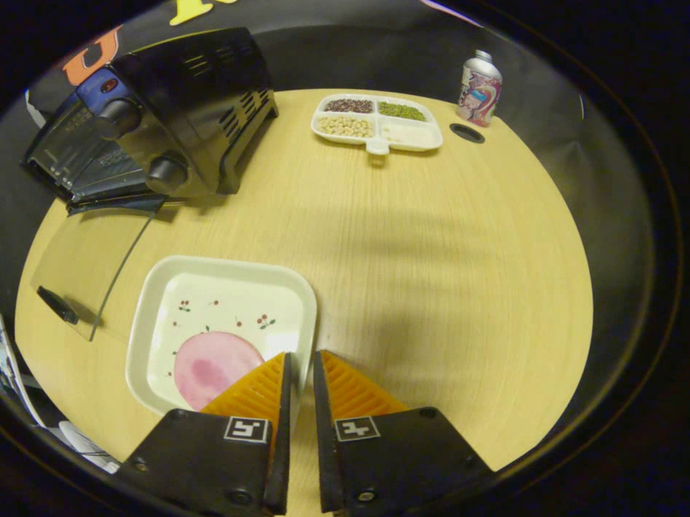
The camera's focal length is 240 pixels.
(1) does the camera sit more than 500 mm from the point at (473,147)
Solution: no
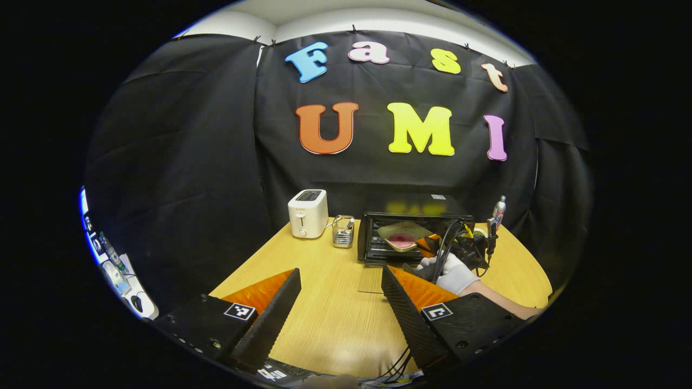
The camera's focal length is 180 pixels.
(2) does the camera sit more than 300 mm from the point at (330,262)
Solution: yes
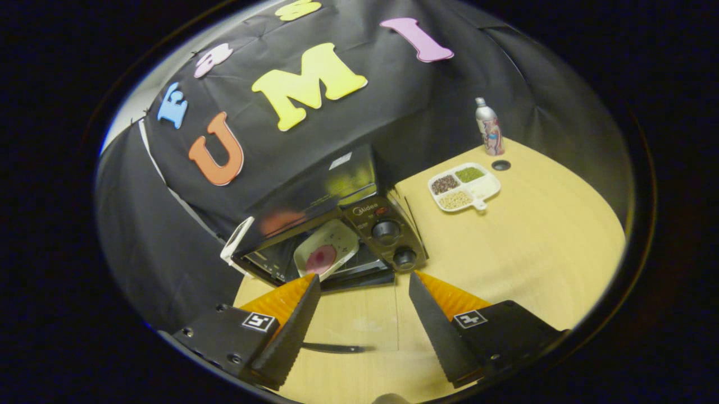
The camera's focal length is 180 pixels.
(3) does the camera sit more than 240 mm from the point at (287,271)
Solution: yes
